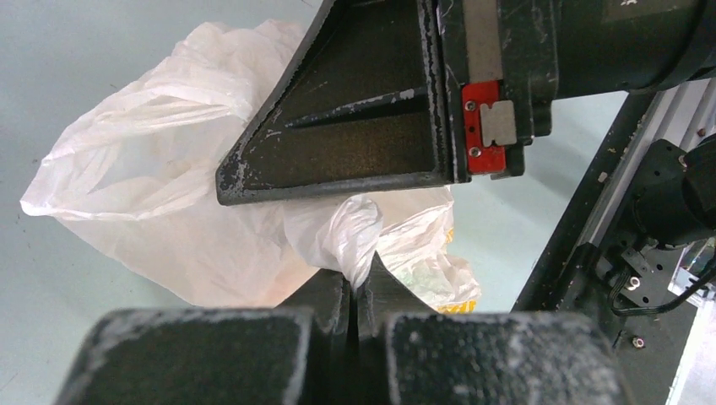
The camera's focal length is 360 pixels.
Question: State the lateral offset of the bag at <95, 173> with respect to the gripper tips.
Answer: The arm's lateral step to align the jaws with the bag at <95, 173> is 9.6 centimeters left.

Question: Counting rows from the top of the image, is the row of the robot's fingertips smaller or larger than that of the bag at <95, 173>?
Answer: The row number is larger for the robot's fingertips.

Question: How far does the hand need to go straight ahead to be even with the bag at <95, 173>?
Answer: The remaining forward travel before the fingers are even with the bag at <95, 173> is 1.3 centimeters.

